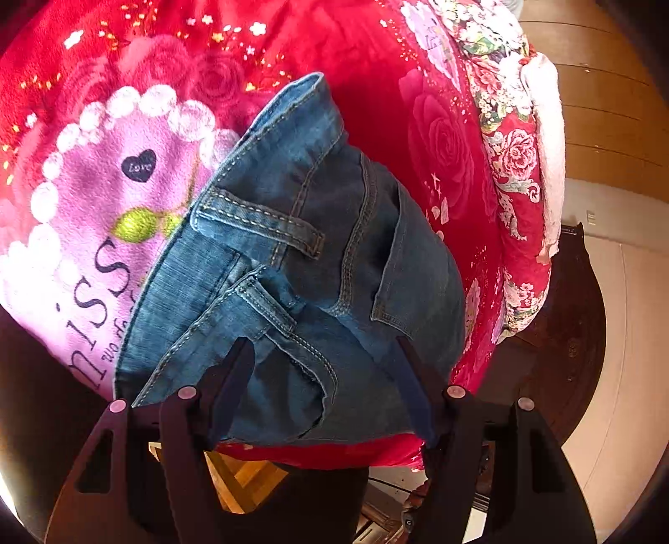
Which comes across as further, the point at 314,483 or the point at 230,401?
the point at 314,483

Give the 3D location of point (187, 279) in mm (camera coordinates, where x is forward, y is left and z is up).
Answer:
(122, 71, -3)

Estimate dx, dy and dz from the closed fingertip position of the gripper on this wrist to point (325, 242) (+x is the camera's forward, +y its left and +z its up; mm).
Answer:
(20, -2, 54)

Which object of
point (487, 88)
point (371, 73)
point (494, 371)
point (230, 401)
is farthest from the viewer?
point (494, 371)

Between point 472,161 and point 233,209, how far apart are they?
1.597 ft

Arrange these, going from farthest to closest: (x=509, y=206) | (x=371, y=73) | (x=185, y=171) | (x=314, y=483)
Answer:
(x=509, y=206)
(x=314, y=483)
(x=371, y=73)
(x=185, y=171)

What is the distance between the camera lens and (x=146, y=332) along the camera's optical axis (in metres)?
0.113

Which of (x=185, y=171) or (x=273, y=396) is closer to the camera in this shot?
(x=185, y=171)

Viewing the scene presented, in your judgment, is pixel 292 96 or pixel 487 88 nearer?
pixel 292 96

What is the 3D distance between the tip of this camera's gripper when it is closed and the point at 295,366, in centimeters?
5.0

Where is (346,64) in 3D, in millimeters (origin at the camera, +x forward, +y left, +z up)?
(178, -23, 192)

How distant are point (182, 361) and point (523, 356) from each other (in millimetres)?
1508

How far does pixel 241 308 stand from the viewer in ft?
0.460

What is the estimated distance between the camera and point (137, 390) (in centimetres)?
11.2

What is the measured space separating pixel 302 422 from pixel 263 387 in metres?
0.049

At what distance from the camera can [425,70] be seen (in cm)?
26.3

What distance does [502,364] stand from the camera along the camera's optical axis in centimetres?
102.6

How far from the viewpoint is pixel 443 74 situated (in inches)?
11.76

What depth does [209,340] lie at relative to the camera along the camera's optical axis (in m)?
0.132

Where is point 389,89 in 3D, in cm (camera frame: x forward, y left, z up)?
(22.0, -7.3, 20.0)

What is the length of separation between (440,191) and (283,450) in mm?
374

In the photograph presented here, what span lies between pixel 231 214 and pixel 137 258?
56 millimetres

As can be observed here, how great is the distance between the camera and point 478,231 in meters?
0.480

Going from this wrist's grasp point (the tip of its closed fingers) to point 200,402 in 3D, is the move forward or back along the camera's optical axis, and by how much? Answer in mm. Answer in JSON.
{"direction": "back", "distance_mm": 59}

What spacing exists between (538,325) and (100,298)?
168.1cm

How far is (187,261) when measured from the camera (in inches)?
4.76

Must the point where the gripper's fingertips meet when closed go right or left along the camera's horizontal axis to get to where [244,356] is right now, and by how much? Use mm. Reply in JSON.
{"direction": "left", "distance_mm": 34}
